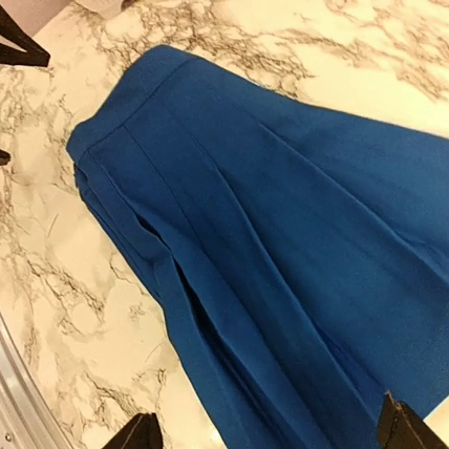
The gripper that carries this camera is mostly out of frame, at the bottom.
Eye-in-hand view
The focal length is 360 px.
axial distance tip to the royal blue garment at pixel column 334, row 259:
17.2 centimetres
the royal blue garment at pixel column 334, row 259 lateral offset from jaws:
right 5.5 centimetres
